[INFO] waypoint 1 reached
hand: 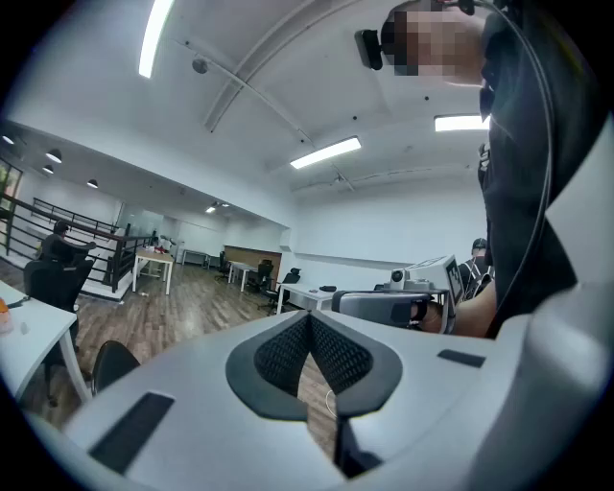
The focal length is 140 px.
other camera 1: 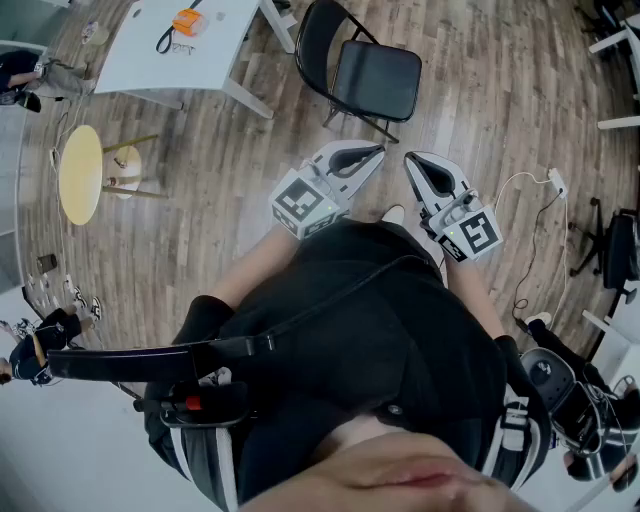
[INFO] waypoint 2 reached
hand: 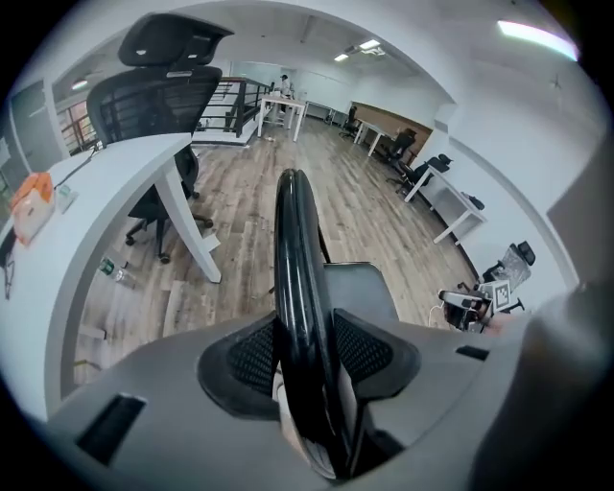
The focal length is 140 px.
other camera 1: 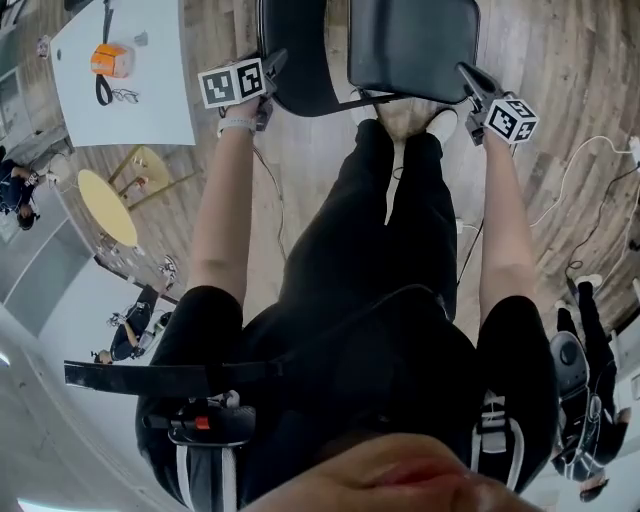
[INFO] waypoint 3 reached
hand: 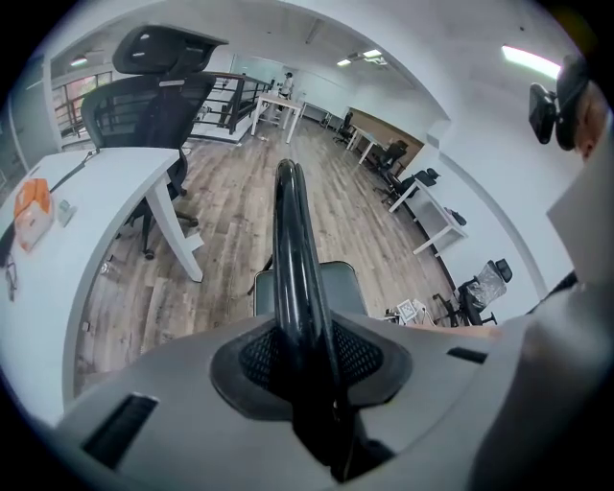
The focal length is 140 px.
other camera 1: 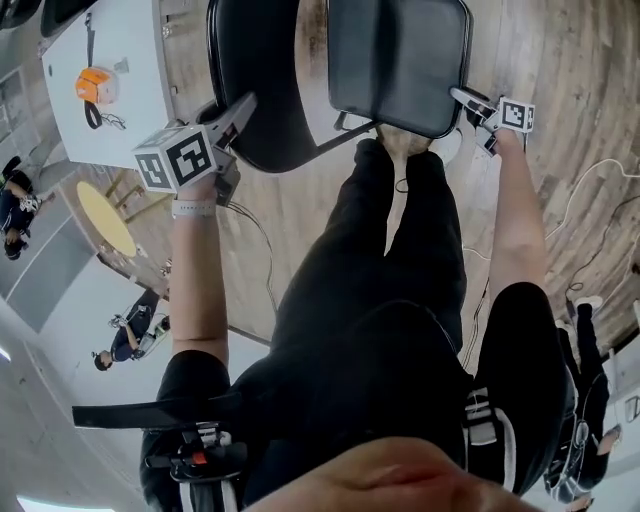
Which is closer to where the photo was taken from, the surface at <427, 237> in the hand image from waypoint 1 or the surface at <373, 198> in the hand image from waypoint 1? surface at <427, 237> in the hand image from waypoint 1
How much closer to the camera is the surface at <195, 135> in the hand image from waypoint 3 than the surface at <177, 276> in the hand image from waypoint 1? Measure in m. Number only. 2.05
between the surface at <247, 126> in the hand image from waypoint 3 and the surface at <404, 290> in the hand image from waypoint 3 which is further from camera surface at <247, 126> in the hand image from waypoint 3
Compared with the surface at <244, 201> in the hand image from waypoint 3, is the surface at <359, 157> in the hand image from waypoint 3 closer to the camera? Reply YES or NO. NO
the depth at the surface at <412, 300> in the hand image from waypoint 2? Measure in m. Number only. 1.03
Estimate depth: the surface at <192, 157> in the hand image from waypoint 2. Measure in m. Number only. 0.62
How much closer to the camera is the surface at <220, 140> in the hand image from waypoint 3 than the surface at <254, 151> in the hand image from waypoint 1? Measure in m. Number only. 1.01
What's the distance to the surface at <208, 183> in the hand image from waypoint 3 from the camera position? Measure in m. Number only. 1.22
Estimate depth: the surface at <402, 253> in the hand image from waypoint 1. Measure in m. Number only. 2.32
